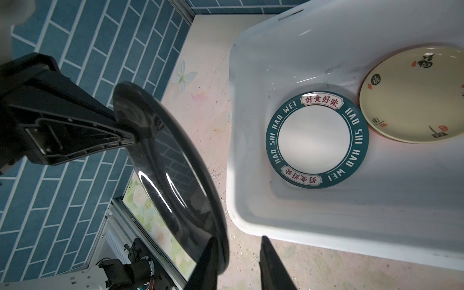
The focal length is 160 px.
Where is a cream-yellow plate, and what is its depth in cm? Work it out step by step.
Pixel: (411, 96)
Edges: (411, 48), (411, 143)
Apparent size = 143 − 48 = 95 px
Actual size ≈ 14.6 cm
Distance from the camera = focal length × actual size ÷ apparent size = 160 × 14.6 ÷ 95 = 24.6 cm
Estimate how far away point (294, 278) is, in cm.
32.1
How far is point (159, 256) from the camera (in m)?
0.475
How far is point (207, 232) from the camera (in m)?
0.124
